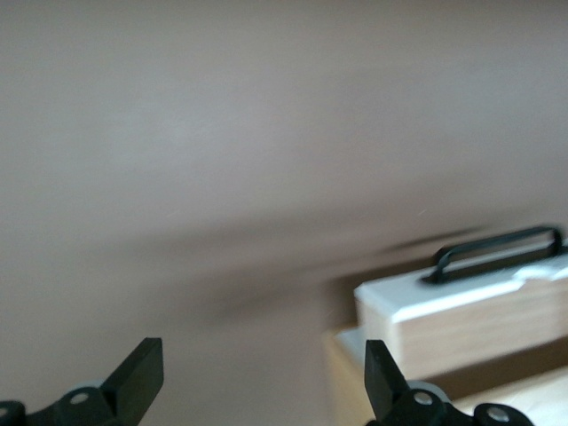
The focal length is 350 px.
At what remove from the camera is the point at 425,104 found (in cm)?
49.5

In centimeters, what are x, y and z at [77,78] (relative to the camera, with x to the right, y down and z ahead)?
(-23.7, -15.7, 38.6)

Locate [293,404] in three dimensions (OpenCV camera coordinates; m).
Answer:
(0.010, 0.276, 0.503)

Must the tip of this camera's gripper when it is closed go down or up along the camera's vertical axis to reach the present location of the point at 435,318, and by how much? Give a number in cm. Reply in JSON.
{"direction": "down", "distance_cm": 4.5}

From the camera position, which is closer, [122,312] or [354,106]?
[122,312]

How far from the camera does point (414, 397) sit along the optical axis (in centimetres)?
10.4

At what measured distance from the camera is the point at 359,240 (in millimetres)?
497

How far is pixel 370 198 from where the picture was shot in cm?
49.3

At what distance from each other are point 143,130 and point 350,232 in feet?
0.991

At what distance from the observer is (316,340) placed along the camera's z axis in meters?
0.500

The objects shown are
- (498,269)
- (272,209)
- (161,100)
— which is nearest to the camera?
(498,269)

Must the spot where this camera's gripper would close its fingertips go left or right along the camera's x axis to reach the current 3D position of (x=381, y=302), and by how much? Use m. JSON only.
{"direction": "right", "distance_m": 0.105}

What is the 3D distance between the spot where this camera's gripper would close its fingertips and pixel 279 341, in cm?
34.1

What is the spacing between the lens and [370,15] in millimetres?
459

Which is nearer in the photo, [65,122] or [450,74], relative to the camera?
[65,122]

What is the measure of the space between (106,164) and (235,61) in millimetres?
199

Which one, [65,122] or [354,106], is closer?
[65,122]

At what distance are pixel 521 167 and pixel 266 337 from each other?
1.580ft

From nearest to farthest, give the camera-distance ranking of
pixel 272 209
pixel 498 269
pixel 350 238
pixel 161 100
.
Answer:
pixel 498 269, pixel 161 100, pixel 272 209, pixel 350 238

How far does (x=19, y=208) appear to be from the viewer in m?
0.388

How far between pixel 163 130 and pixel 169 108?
0.027 meters

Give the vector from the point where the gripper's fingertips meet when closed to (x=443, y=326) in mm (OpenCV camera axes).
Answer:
(179, 55, 204)

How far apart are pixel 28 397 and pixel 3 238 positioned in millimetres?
197

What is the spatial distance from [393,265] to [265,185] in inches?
9.00

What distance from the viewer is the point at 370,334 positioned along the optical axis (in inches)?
15.12

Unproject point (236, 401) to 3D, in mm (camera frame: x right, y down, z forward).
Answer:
(-71, 260, 481)

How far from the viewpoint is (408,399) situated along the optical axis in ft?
0.341
